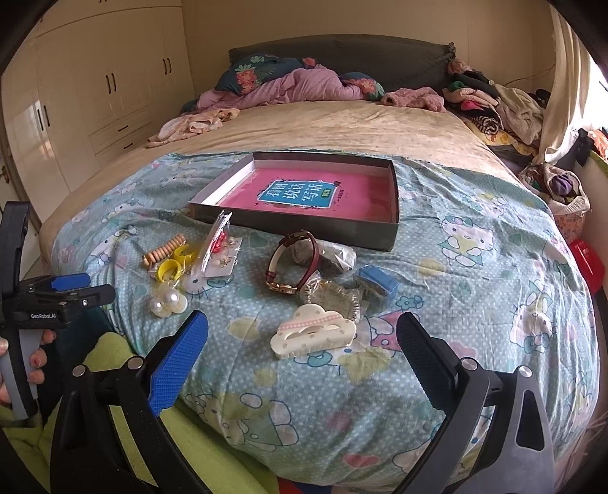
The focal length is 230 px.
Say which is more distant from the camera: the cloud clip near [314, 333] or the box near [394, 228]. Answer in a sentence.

As for the cloud clip near [314, 333] and the box near [394, 228], the farther away is the box.

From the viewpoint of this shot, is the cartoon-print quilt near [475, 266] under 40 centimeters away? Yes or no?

Yes

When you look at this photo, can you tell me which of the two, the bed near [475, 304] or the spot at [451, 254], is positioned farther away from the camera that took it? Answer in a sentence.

Checking the bed near [475, 304] against the spot at [451, 254], the farther from the camera turns out to be the spot at [451, 254].

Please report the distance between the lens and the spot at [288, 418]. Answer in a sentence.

The distance between the lens and the spot at [288, 418] is 16.6 centimeters.

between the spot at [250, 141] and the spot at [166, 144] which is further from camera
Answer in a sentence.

Of the spot at [250, 141] and the spot at [166, 144], the one with the larger depth is the spot at [166, 144].

